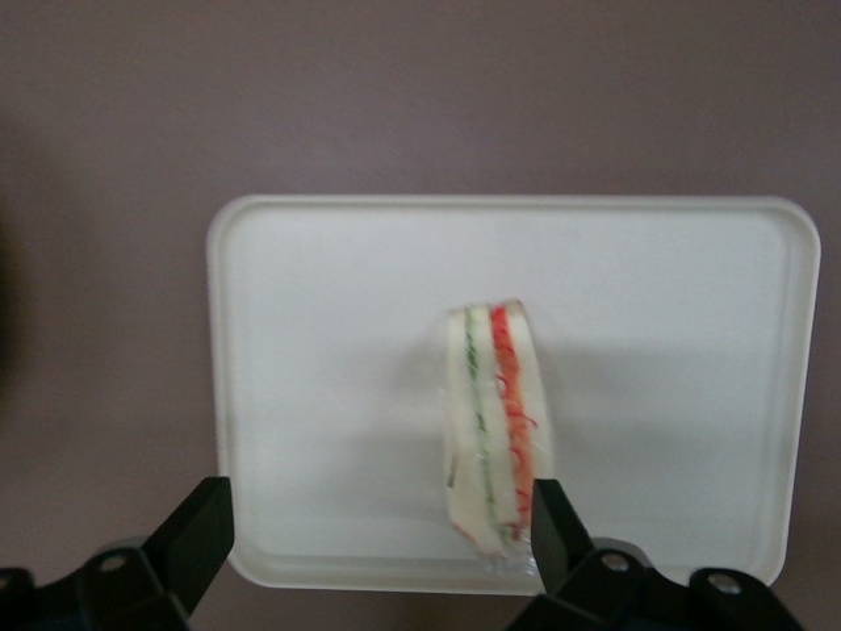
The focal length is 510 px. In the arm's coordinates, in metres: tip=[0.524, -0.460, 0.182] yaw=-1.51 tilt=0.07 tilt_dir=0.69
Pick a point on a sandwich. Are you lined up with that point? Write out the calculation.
Sandwich: at (493, 421)
Spot straight below the gripper: (415, 373)
Offset right in the picture ≈ 0.047 m
Offset up in the picture ≈ -0.018 m
Picture right, in the arm's axes = (cos(yaw), sin(yaw)) = (cos(-1.51), sin(-1.51)) = (0.061, -0.998)
Picture up, in the arm's axes = (-sin(yaw), cos(yaw)) = (0.998, 0.061)
Move = offset right × picture right + offset up × picture up = 0.047 × (0.061, -0.998) + (-0.018) × (0.998, 0.061) = (-0.015, -0.048) m
Target = tip + move = (0.524, -0.460) + (-0.015, -0.048) = (0.509, -0.508) m
Length of the move = √((-0.015)² + (-0.048)²) = 0.050 m
Lined up (within 0.02 m)? 0.050 ≥ 0.02, so no
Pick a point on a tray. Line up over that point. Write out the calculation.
Tray: at (330, 330)
Spot straight below the gripper: (415, 373)
Offset right in the picture ≈ -0.054 m
Offset up in the picture ≈ 0.028 m
Picture right, in the arm's axes = (cos(yaw), sin(yaw)) = (cos(-1.51), sin(-1.51)) = (0.061, -0.998)
Picture up, in the arm's axes = (-sin(yaw), cos(yaw)) = (0.998, 0.061)
Move = offset right × picture right + offset up × picture up = -0.054 × (0.061, -0.998) + 0.028 × (0.998, 0.061) = (0.025, 0.056) m
Target = tip + move = (0.524, -0.460) + (0.025, 0.056) = (0.549, -0.404) m
Length of the move = √(0.025² + 0.056²) = 0.061 m
Already lined up (within 0.02 m)? 0.061 ≥ 0.02, so no
